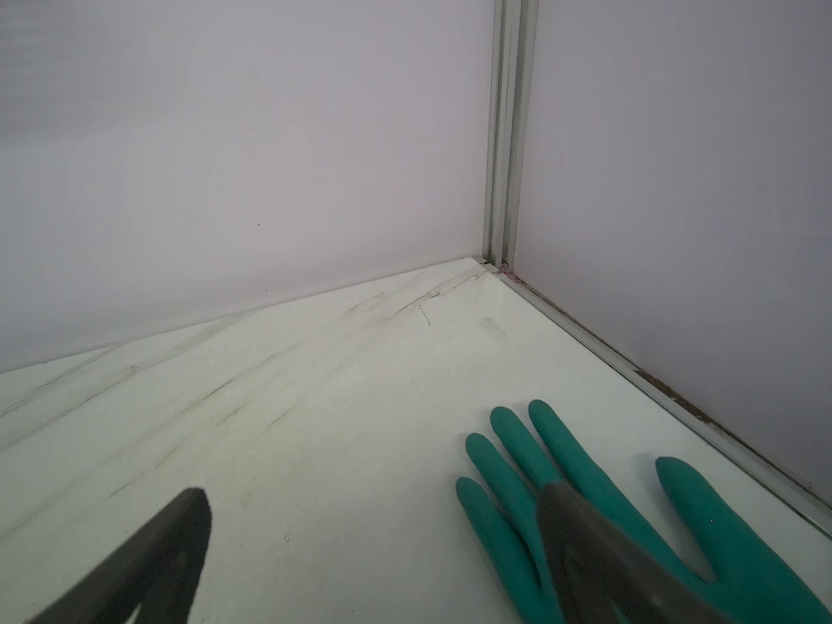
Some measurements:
Prompt: Looking at the gripper, is the green glove at (702,503) off to its left or its right?
Response: right

Prompt: Can you tell how far the green glove at (702,503) is from the camera (millimeters)? A rough figure will do. Leave out the unit.
Response: 171

